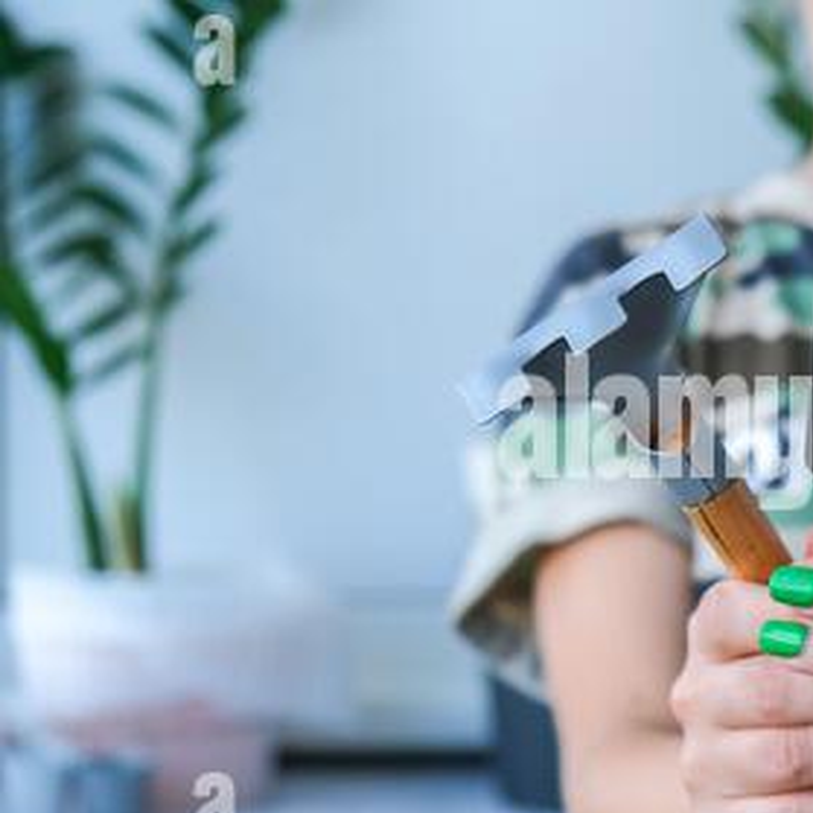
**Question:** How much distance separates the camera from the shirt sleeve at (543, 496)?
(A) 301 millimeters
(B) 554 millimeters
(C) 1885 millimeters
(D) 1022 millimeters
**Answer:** (D)

